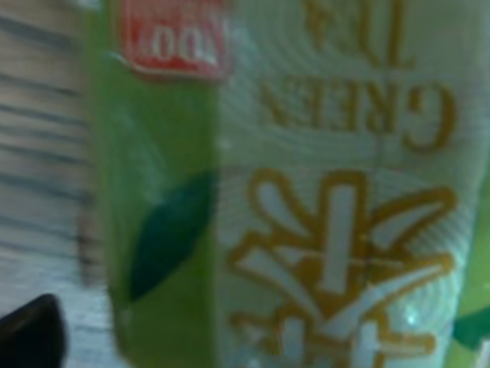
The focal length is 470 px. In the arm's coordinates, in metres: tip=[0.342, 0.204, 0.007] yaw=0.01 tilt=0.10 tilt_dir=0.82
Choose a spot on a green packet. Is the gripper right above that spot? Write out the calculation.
Green packet: at (349, 34)
Where the gripper would land: (263, 283)
Gap right in the picture ≈ 0.006 m
Gap up in the picture ≈ 0.060 m
Picture right, in the arm's axes = (cos(yaw), sin(yaw)) = (cos(0.01), sin(0.01)) = (1.000, 0.010)
Picture up, in the arm's axes = (-sin(yaw), cos(yaw)) = (-0.010, 1.000)
Move = gap right × picture right + gap up × picture up = 0.006 × (1.000, 0.010) + 0.060 × (-0.010, 1.000) = (0.005, 0.060) m
Goal = tip + move = (0.342, 0.204) + (0.005, 0.060) = (0.347, 0.264) m
Length of the move = √(0.005² + 0.060²) = 0.060 m
Lined up (within 0.02 m)? 0.060 ≥ 0.02, so no
